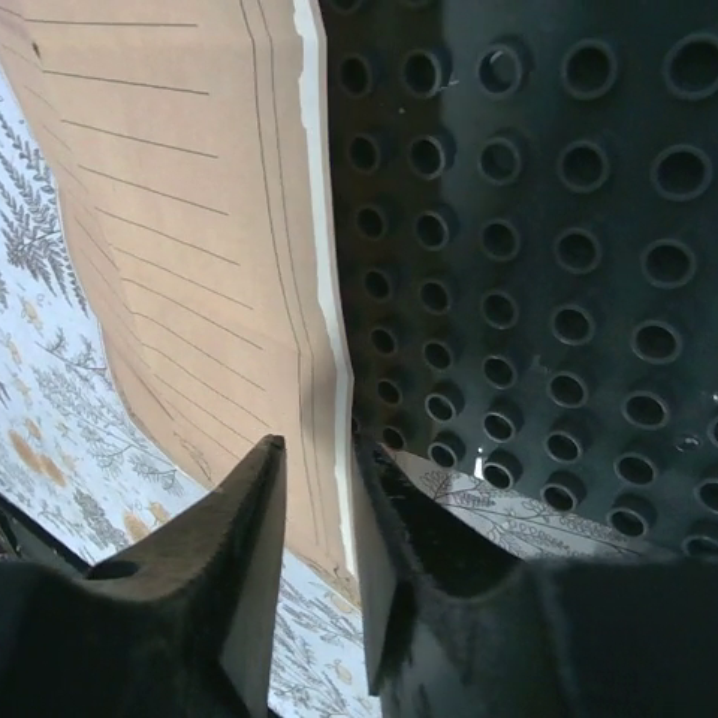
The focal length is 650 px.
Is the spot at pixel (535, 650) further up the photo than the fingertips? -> no
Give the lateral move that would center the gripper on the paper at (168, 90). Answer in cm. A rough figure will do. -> left by 4
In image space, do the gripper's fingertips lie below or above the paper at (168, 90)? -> below
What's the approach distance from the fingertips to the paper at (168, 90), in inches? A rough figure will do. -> 3
